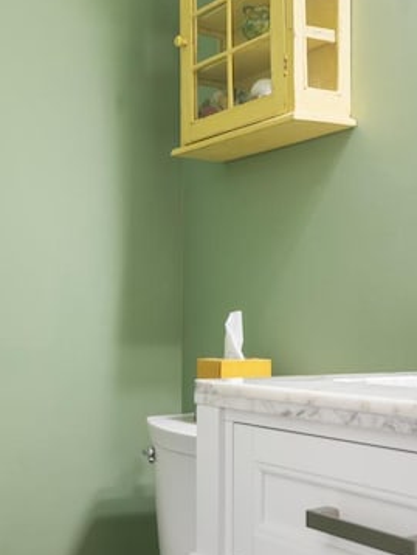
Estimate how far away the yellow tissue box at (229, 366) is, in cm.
184.4
